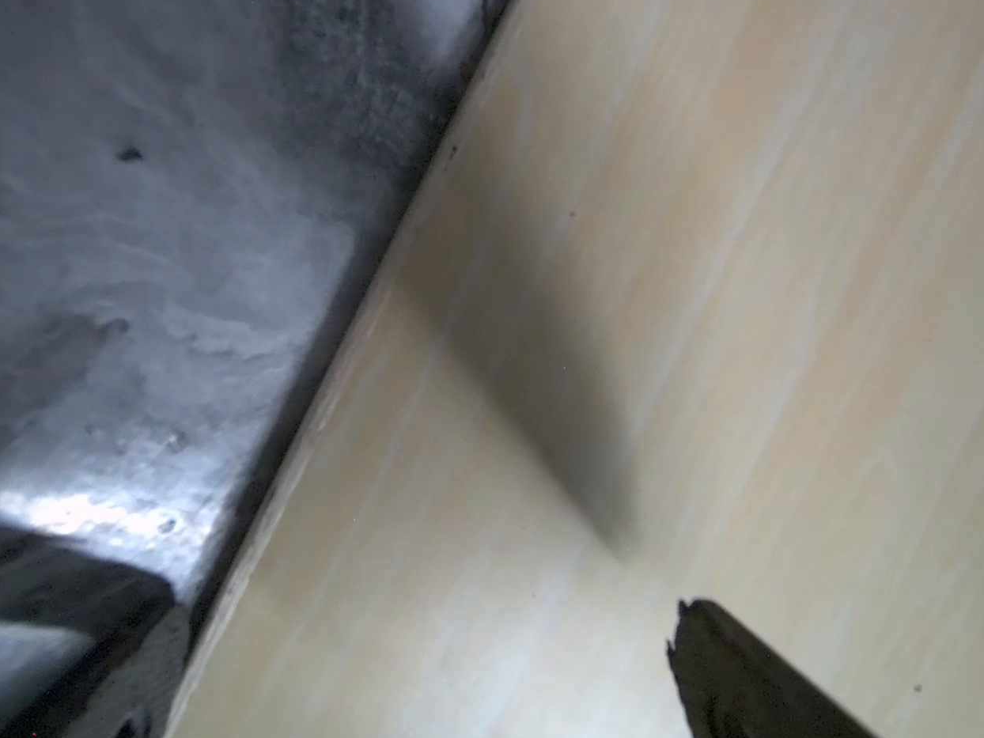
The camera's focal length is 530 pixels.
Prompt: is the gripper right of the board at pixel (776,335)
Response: no

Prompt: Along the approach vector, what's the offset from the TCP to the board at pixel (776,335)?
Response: 46 millimetres

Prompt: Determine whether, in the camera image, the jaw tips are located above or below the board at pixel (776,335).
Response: below

